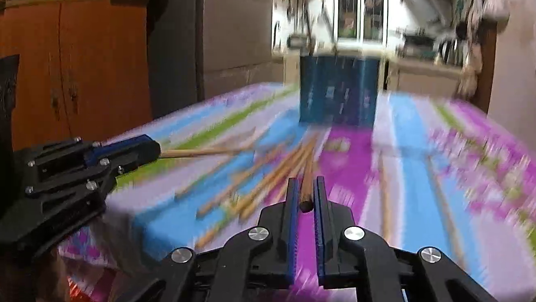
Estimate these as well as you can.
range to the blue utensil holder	44.7 centimetres
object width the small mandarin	not in the image
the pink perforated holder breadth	no pink perforated holder in view
